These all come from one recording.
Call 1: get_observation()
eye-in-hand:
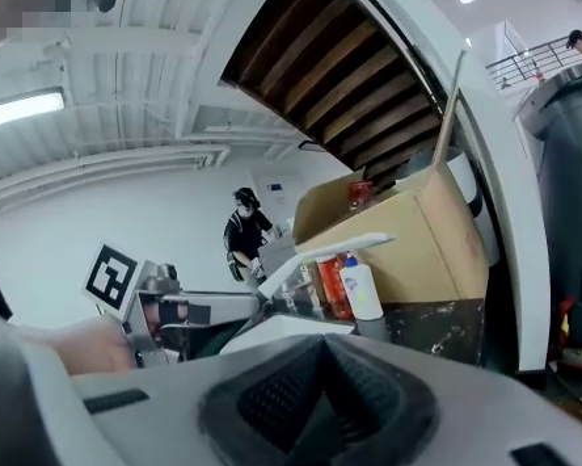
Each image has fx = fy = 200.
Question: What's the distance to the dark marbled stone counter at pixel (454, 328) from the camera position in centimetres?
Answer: Approximately 27 cm.

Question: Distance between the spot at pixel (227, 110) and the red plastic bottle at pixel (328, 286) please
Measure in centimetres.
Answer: My estimate is 248 cm.

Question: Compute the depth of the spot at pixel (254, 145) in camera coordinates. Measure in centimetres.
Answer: I'd say 305 cm.

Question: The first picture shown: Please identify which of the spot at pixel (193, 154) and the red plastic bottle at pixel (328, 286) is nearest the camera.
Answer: The red plastic bottle at pixel (328, 286) sits closer.

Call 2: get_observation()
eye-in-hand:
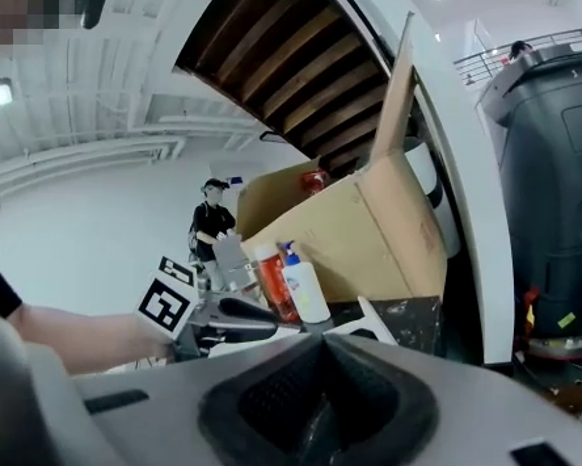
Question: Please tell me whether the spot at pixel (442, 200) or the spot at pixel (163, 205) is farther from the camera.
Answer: The spot at pixel (163, 205), it's more distant.

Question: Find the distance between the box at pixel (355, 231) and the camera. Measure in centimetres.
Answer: Close to 37 cm.

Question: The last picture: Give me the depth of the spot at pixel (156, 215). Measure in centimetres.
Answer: The depth is 227 cm.

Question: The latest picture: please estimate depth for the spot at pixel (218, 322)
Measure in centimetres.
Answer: The camera is 25 cm from the spot at pixel (218, 322).

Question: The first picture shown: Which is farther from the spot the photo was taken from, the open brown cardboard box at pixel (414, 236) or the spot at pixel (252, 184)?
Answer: The farther one is the spot at pixel (252, 184).

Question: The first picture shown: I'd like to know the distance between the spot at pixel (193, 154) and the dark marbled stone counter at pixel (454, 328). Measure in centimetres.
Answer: The distance is about 284 cm.

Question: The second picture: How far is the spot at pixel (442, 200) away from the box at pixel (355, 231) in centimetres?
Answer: They're about 105 cm apart.

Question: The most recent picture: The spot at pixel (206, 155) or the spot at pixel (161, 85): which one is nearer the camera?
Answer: The spot at pixel (161, 85), I think.

